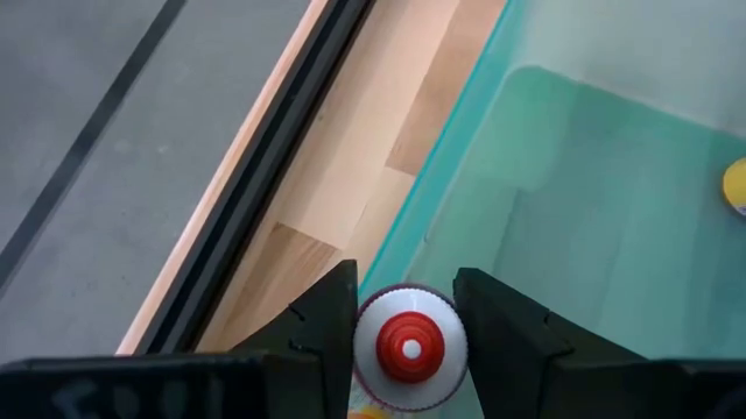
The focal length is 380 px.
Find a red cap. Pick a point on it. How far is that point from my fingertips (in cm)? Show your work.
Where the fingertips would meet: at (411, 278), depth ≈ 11.0 cm
Red cap: at (410, 345), depth ≈ 8.1 cm
Ahead = object depth − fingertip depth = 8.1 − 11.0 = -2.9 cm
Right of the fingertips ≈ -0.3 cm
Down from the fingertips ≈ 0.9 cm
Straight-line distance = √(ahead² + right² + down²) = √((-2.9)² + (-0.3)² + 0.9²) = 3.1 cm
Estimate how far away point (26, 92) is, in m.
1.388
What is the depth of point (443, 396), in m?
0.083
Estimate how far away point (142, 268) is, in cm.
113.2
